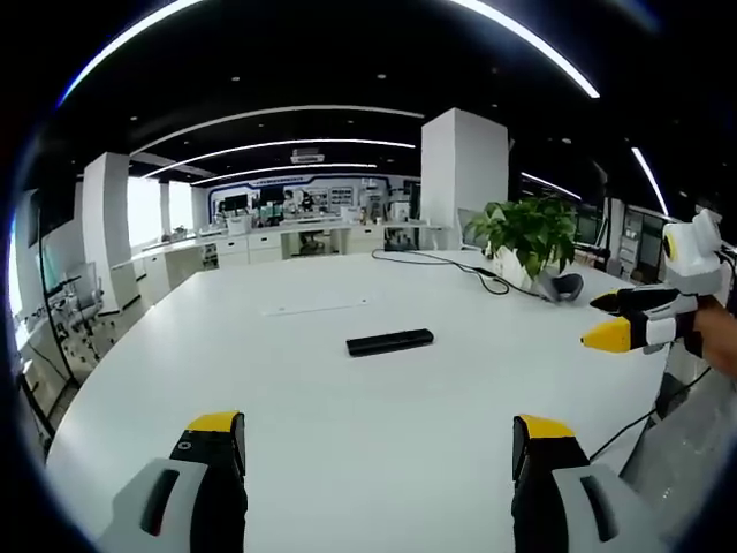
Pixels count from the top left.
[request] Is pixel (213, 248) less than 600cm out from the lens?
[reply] yes
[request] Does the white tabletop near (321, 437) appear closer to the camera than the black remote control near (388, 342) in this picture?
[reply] yes
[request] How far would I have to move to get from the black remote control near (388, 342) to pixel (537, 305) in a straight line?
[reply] 45.8cm
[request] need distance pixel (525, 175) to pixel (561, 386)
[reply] 474.4cm
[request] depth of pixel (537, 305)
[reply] 57.9cm
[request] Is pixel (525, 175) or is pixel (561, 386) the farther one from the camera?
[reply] pixel (525, 175)
